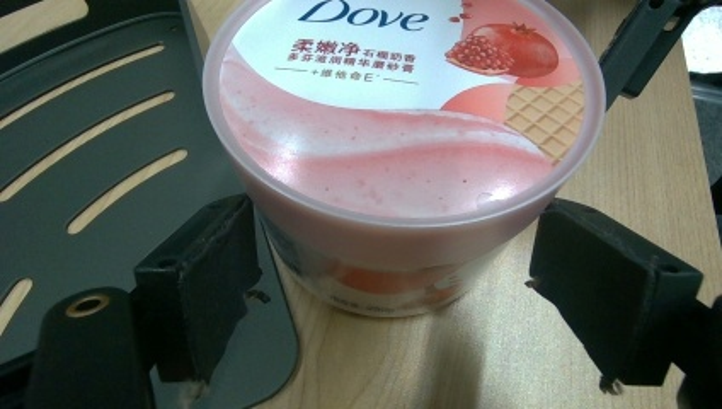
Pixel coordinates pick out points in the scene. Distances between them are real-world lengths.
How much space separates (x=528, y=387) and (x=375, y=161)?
0.099 m

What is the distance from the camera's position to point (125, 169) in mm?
164

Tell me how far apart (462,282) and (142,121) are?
16.6cm

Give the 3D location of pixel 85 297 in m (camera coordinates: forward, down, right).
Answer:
(0.063, 0.016, -0.047)

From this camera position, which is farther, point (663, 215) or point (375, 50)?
point (663, 215)

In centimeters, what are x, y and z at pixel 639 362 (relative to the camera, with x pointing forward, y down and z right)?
(6.4, 2.8, 4.9)

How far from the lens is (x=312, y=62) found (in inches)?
3.00

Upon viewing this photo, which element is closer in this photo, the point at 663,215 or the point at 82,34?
the point at 663,215

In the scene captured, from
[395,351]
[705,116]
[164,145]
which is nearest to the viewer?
[395,351]

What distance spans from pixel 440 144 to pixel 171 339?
59 mm

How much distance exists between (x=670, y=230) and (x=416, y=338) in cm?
11.0

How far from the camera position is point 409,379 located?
120mm

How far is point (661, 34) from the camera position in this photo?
0.092 m

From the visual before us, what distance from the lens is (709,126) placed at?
756mm

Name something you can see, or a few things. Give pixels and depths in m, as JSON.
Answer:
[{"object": "tray", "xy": [85, 171], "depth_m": 0.165}, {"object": "tub", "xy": [401, 154], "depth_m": 0.067}]

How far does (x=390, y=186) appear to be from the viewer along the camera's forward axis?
6.4 cm

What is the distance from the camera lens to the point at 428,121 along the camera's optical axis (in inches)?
2.75

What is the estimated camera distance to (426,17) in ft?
0.270
